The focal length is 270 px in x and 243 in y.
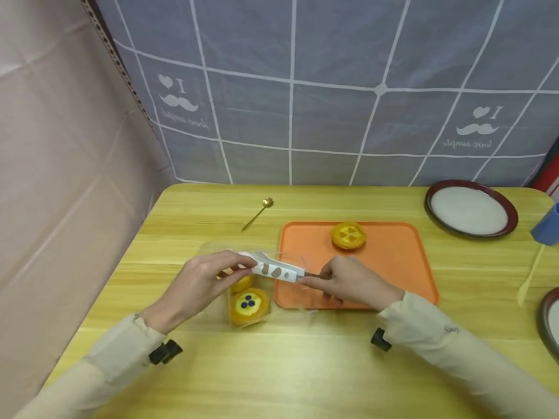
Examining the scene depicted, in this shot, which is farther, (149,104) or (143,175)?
(143,175)

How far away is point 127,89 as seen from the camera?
74.2 centimetres

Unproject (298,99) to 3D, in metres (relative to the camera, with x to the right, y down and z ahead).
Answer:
(0.035, -0.224, 0.498)

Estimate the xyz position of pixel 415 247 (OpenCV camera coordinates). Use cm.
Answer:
(28.2, 8.9, 53.7)

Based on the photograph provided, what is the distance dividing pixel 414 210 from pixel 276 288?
0.37 meters

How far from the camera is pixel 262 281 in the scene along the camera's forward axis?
530 millimetres

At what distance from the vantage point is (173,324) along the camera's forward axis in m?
0.36

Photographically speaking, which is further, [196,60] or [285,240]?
[285,240]

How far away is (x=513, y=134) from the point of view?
53.4 centimetres

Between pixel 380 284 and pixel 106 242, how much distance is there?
518mm

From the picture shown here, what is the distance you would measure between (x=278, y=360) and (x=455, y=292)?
337 mm

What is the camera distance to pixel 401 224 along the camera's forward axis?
1.906ft

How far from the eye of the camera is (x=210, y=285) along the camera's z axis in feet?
1.23

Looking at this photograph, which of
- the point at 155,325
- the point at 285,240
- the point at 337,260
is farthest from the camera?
the point at 285,240

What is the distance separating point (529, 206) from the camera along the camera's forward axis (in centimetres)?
57.3

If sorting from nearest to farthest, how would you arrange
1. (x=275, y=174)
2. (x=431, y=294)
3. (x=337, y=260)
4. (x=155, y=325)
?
(x=155, y=325), (x=337, y=260), (x=431, y=294), (x=275, y=174)

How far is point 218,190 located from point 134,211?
0.642 ft

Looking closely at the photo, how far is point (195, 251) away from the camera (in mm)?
600

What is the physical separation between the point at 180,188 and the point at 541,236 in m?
0.85

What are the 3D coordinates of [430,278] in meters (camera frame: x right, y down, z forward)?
(0.286, 0.146, 0.484)

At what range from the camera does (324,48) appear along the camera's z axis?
42.1 cm

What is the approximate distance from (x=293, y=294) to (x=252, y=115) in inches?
15.49

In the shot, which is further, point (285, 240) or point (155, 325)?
point (285, 240)
